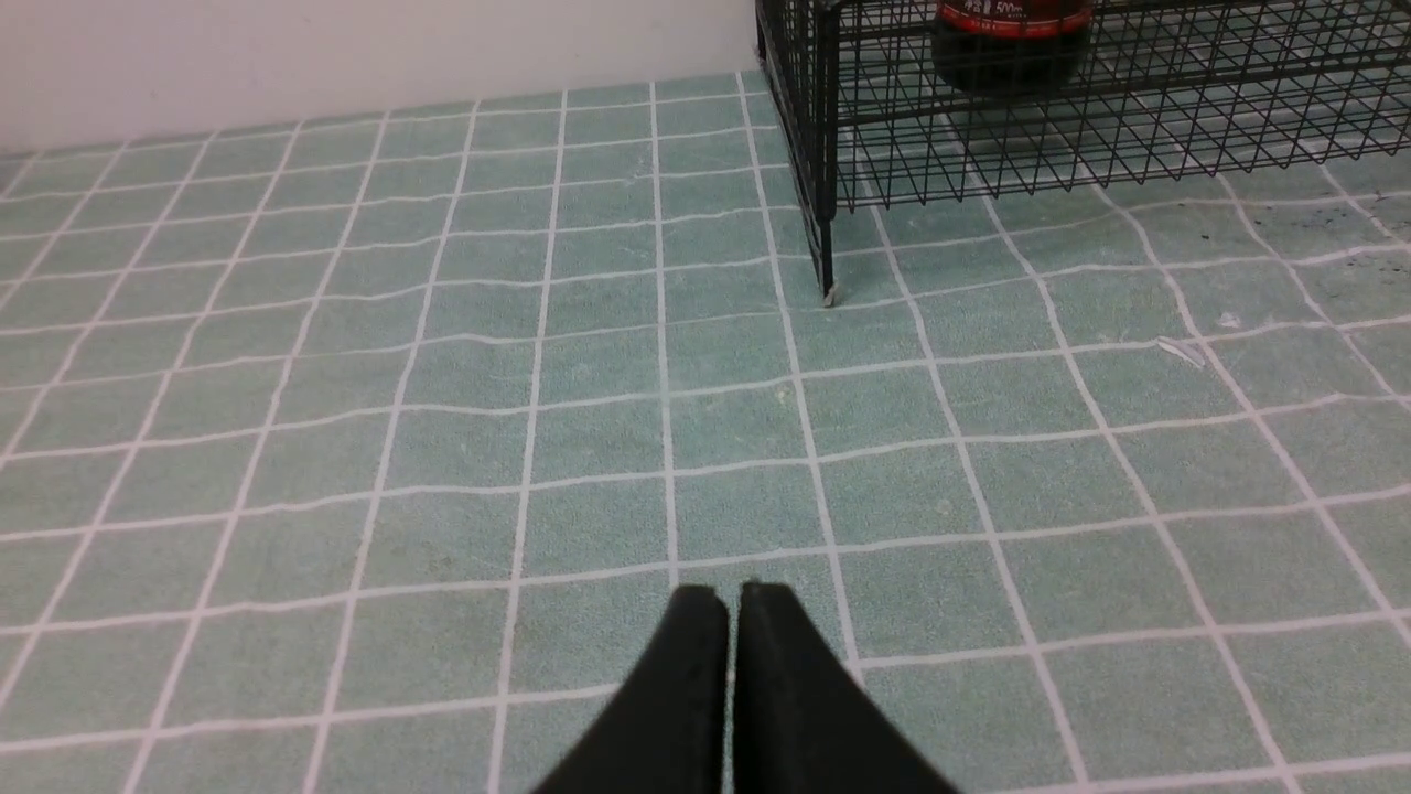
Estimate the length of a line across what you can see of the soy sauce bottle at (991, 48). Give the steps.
Real size ≈ 6.2 cm
Edge pixels: (934, 48), (1086, 48)
Size in pixels = 1086 - 934 = 152 px
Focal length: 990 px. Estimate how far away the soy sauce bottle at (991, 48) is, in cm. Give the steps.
Depth = focal length × real size / size in pixels = 990 × 6.2 / 152 = 40.4 cm
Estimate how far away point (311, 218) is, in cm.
45.9
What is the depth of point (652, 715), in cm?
8.4
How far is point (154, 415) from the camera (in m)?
0.358
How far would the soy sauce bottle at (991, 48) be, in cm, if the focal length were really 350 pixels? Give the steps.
Depth = focal length × real size / size in pixels = 350 × 6.2 / 152 = 14.3 cm
